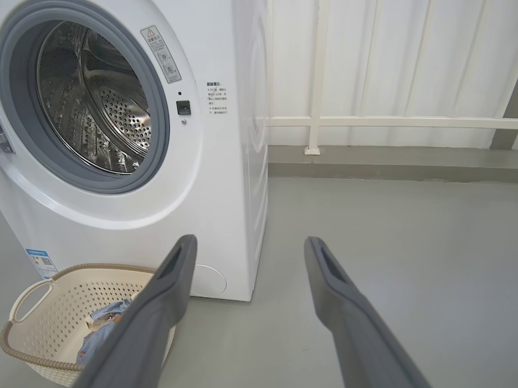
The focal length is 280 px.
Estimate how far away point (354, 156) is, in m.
1.171
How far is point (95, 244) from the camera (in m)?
0.607
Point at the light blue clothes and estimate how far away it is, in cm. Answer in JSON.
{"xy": [101, 326], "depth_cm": 49.2}
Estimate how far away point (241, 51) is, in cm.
39.0
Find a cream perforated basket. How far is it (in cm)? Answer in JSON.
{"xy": [49, 321], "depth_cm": 54.8}
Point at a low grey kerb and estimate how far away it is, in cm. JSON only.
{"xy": [414, 163], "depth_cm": 108.6}
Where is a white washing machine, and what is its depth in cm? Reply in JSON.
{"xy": [220, 194], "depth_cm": 47.9}
